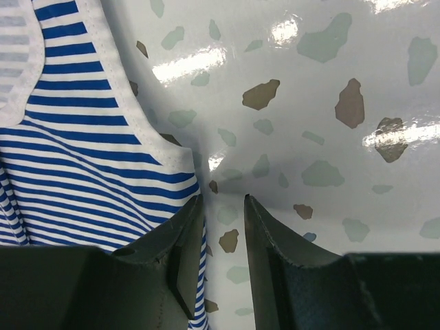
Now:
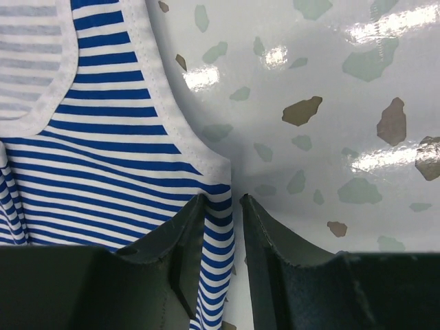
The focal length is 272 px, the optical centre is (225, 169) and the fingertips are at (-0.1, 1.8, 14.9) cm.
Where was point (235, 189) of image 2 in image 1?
[203, 175]
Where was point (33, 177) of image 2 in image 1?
[20, 166]
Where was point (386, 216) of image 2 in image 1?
[350, 198]
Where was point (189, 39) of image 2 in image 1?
[147, 25]
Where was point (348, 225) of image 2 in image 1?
[314, 207]
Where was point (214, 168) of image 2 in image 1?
[172, 158]
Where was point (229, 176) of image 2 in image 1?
[192, 164]
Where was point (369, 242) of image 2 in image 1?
[335, 224]
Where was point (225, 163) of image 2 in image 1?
[183, 153]
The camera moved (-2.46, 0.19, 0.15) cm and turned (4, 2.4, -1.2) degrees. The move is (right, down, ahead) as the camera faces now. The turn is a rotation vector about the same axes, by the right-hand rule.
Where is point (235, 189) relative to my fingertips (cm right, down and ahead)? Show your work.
Same point in image 1: (203, 175)
Lens distortion: small
With the camera's turn undone = (203, 175) rotated by (-4, -2.4, 1.2) degrees = (191, 194)
Disparity in x = 191 − 235 = -44 px
Pixels from centre = 191 − 225 = -34 px
Depth = (focal length × move right − pixels from centre × move ahead) ÷ disparity = (272 × (-2.46) − (-34) × 0.15) ÷ (-44) = (-669.12 − (-5.1)) ÷ (-44) = -664.02 ÷ (-44) = 15.1 cm
Right of the camera = (x − centre x) × depth ÷ focal length = (235 − 225) × 15.1 ÷ 272 = 0.6 cm
Down from the camera = (y − centre y) × depth ÷ focal length = (189 − 169) × 15.1 ÷ 272 = 1.1 cm
From the fingertips = (right, down, depth) − fingertips = (0.6, 1.1, 15.1) − (-0.1, 1.8, 14.9) = (0.7, -0.7, 0.2) cm
Would closing now pinch that exact spot? maybe
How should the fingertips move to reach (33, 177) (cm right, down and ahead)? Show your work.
Same point in image 1: (20, 166)
Lens distortion: small
With the camera's turn undone = (20, 166) rotated by (-4, -2.4, 1.2) degrees = (1, 181)
Disparity in x = 1 − 33 = -32 px
Pixels from centre = 1 − 225 = -224 px
Depth = (focal length × move right − pixels from centre × move ahead) ÷ disparity = (272 × (-2.46) − (-224) × 0.15) ÷ (-32) = (-669.12 − (-33.6)) ÷ (-32) = -635.52 ÷ (-32) = 19.9 cm
Right of the camera ≈ -14.3 cm
Down from the camera ≈ 0.6 cm
From the fingertips = (right, down, depth) − fingertips = (-14.3, 0.6, 19.9) − (-0.1, 1.8, 14.9) = (-14.2, -1.2, 5.0) cm
Would closing now pinch that exact spot? no
